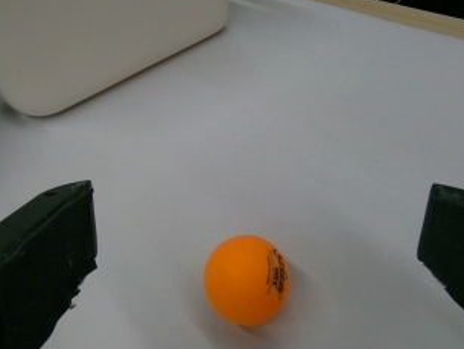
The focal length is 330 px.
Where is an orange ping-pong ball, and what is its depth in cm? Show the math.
Position in the image: (247, 281)
Edge pixels: (247, 235), (247, 326)
Apparent size = 326 - 235 = 91 px
Actual size ≈ 3.9 cm
Distance from the camera = focal length × actual size / apparent size = 330 × 3.9 / 91 = 14.1 cm
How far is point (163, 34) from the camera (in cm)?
31.3
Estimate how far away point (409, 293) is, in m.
0.161
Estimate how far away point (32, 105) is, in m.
0.274
